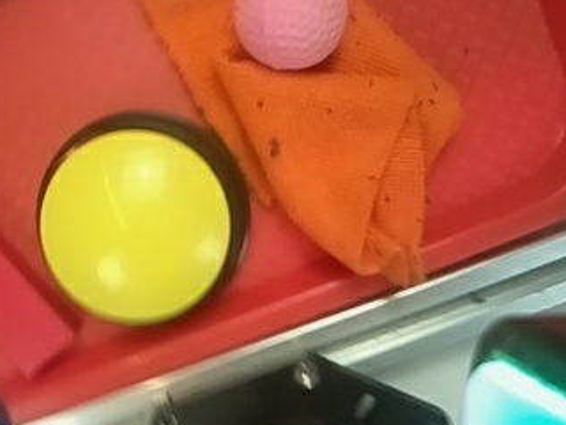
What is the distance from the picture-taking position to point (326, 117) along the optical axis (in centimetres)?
21.4

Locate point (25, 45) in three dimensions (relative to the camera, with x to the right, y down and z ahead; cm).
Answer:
(-10.7, -7.0, 23.4)

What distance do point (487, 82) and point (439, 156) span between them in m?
0.038

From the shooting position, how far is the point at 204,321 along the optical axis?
0.240m

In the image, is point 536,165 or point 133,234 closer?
point 133,234

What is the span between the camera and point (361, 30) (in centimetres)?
22.7

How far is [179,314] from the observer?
22.0 cm

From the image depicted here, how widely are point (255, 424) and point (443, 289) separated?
0.310 feet

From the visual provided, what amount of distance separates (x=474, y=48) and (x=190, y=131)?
0.126 metres

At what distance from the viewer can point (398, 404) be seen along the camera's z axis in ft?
0.777

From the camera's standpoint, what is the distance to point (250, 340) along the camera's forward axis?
240 millimetres

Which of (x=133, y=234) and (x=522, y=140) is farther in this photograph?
(x=522, y=140)

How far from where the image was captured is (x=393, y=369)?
0.816 feet

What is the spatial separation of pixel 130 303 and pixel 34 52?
0.113 meters

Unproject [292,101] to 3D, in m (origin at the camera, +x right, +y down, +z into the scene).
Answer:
(0.004, -0.040, 0.212)

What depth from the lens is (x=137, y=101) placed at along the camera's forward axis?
23.8 centimetres

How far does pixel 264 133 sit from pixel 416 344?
110 millimetres

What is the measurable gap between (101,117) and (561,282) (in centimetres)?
20.5

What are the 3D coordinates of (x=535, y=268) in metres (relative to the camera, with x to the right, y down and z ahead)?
(0.105, 0.023, 0.248)

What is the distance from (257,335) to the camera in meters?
0.240
